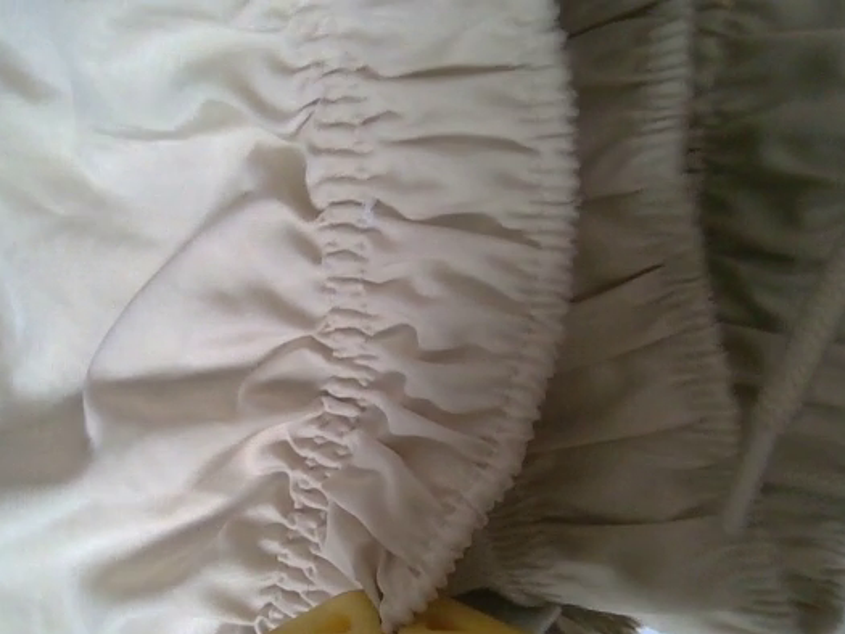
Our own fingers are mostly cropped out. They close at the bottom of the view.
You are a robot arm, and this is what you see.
Q1. From the jaws, how far left or right is the cream garment located at 182,322?
A1. left 4.6 centimeters

Q2. How far forward along the gripper's axis does the cream garment located at 182,322 sit relative to the gripper's fingertips?
A2. ~7.0 centimeters

